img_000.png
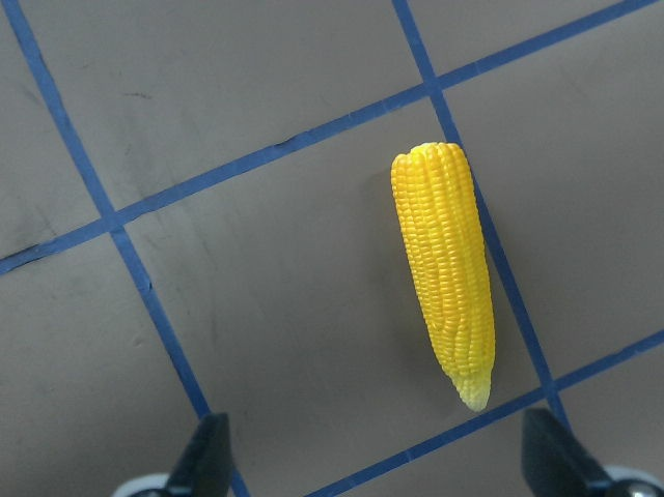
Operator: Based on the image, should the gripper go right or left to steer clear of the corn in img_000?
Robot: Left
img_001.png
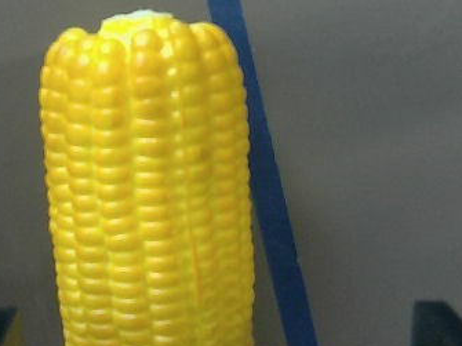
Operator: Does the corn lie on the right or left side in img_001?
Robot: Left
